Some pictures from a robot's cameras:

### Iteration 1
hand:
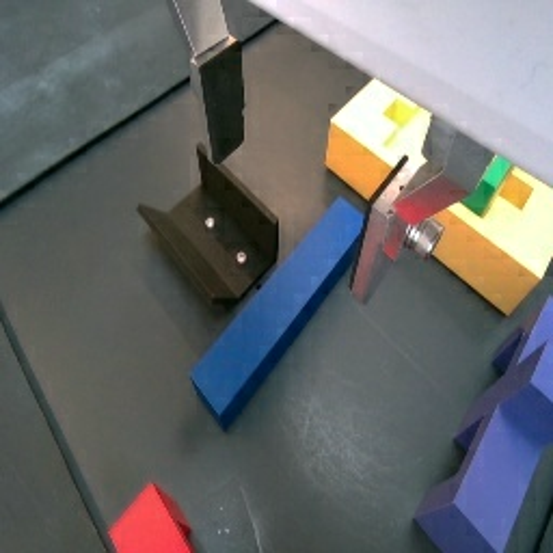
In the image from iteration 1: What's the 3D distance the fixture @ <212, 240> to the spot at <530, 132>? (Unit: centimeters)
32.4 centimeters

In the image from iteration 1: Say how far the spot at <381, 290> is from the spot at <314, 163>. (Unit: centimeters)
15.3 centimeters


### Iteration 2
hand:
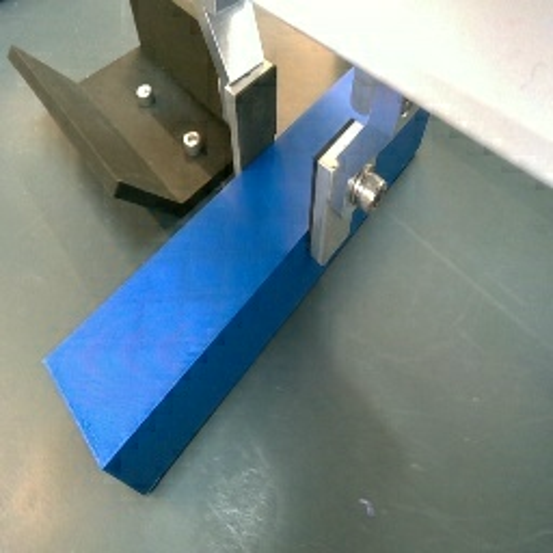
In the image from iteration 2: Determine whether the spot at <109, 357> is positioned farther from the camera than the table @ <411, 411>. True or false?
False

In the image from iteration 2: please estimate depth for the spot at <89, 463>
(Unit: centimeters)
13.2 centimeters

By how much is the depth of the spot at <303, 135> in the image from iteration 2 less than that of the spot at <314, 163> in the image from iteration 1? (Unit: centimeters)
26.9 centimeters

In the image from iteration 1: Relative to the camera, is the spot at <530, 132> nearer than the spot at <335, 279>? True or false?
True

